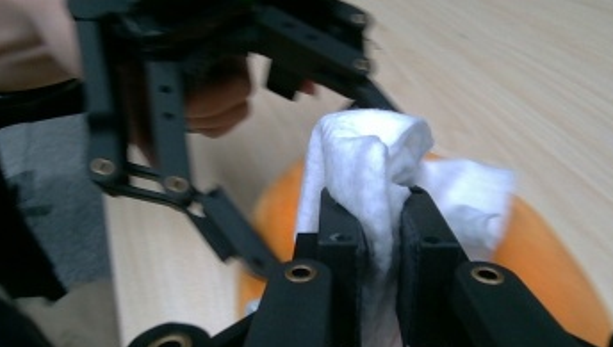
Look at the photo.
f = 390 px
depth to the spot at pixel <269, 180> (cm): 27.4
distance from the bunched white wipe at pixel <366, 161> to the spot at pixel <350, 258> (cm): 2.3
the bunched white wipe at pixel <366, 161> depth value (cm): 8.3
farther one between the spot at pixel <539, 38> and the spot at pixel <350, 258>: spot at pixel <539, 38>
depth at the spot at pixel <113, 200> (cm): 28.1
range delta the spot at pixel <77, 203> minus the spot at pixel <269, 145> (cm): 90.6
